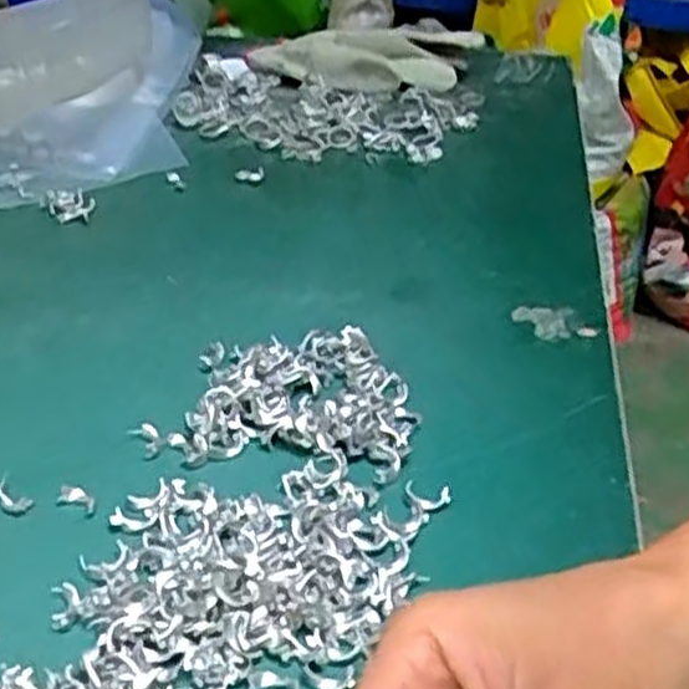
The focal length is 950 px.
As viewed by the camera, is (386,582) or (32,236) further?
(32,236)

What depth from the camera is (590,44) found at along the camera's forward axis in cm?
160.7

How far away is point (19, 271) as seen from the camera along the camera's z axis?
22.50 inches

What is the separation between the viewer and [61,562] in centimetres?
37.4

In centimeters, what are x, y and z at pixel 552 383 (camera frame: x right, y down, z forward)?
(10.6, 2.0, 48.6)

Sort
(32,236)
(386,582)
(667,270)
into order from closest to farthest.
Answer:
(386,582), (32,236), (667,270)

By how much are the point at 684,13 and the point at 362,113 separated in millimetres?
1330

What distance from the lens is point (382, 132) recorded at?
0.738 meters

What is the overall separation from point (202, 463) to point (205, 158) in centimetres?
34.7

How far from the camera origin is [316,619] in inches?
13.74

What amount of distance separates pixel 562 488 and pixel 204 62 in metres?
0.561

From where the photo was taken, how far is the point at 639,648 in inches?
8.90

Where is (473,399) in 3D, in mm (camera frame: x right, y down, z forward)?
(63, 27, 469)

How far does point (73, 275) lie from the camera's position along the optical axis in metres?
0.566

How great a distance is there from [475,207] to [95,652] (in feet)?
1.373

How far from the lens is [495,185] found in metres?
0.679

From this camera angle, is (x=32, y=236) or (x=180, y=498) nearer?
(x=180, y=498)

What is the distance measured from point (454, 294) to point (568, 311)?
66 mm

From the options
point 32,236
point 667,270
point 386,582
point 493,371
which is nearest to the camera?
point 386,582

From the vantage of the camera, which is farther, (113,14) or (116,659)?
(113,14)

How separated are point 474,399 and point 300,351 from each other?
3.69 inches

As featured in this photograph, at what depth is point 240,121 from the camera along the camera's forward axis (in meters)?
0.762

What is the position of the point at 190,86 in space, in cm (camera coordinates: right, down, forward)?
(-12.9, -21.7, 79.2)
